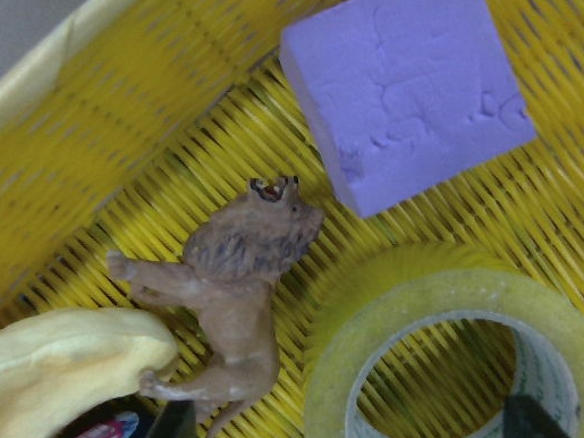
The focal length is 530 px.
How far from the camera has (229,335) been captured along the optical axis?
0.197m

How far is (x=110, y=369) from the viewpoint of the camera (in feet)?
0.639

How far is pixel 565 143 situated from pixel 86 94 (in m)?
0.177

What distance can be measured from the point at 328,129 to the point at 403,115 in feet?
0.074

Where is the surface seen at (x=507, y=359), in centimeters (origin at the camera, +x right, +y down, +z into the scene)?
(9.6, 6.2, 23.1)

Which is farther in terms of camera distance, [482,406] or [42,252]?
[482,406]

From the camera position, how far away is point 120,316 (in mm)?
202

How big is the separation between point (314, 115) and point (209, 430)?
14.2cm

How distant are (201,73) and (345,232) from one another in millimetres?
86

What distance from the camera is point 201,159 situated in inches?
8.52

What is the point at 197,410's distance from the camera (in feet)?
0.719

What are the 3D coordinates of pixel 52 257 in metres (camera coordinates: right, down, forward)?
(-0.098, 0.016, 0.218)

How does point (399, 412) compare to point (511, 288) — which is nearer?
point (511, 288)

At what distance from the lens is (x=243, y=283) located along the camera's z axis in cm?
19.5

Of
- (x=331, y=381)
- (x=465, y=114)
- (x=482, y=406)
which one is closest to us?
(x=465, y=114)

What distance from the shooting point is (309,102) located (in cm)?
16.1

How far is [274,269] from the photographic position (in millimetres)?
198

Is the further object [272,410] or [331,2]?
[272,410]

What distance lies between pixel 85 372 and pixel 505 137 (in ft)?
0.535

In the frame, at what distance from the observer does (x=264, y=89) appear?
0.213 metres

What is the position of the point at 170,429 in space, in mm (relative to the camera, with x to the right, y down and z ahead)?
(-30, 52, 129)

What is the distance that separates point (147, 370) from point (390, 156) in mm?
122

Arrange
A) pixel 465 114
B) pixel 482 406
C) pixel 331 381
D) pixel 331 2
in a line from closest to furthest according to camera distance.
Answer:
pixel 465 114
pixel 331 381
pixel 331 2
pixel 482 406
